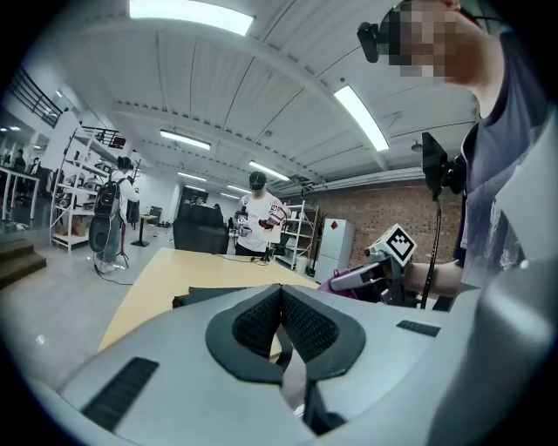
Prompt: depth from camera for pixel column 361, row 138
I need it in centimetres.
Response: Approx. 170.2 centimetres

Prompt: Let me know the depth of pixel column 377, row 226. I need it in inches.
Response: Approx. 98.4 inches

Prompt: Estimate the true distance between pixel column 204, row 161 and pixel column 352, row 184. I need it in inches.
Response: Approx. 176.8 inches

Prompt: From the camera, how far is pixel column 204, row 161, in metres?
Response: Approx. 3.804 metres

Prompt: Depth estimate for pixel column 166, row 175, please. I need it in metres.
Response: Approx. 4.311 metres

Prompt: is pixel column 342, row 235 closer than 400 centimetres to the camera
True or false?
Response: True

